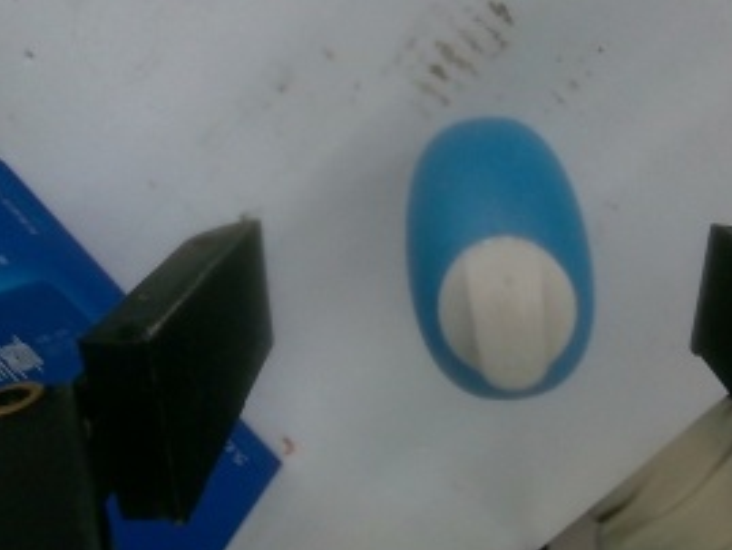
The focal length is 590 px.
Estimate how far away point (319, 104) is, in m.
0.325
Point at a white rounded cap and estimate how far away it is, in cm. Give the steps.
Location: (507, 303)
Opposite edges: (453, 264), (561, 351)
Apparent span = √((561 − 453)² + (351 − 264)²) = 139 px
Physical span ≈ 3.3 cm
Distance from the camera = focal length × physical span / apparent span = 590 × 3.3 / 139 = 14.0 cm
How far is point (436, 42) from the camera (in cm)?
31.7
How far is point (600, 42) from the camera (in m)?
0.311
